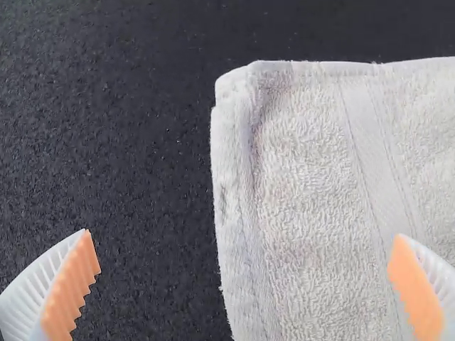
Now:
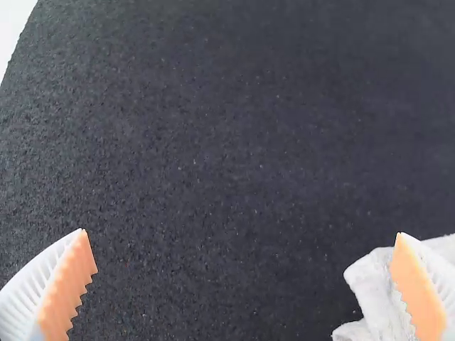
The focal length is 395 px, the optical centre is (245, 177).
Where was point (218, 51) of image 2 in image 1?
[116, 103]
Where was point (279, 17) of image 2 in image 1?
[208, 17]
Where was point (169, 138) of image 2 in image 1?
hidden
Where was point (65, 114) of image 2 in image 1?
out of view
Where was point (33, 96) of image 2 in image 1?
out of view
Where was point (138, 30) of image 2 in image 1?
[21, 89]
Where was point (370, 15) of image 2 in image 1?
out of view
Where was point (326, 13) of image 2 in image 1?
out of view
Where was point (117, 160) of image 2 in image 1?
hidden
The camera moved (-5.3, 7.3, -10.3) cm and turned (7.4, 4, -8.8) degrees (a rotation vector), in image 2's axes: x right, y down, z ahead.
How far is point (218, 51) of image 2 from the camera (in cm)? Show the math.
In image 1: (116, 103)
Lens distortion: too large to triangulate
Estimated depth ≈ 29.0 cm
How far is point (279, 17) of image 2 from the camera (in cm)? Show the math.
In image 1: (208, 17)
Lens distortion: too large to triangulate
Estimated depth ≈ 31.7 cm
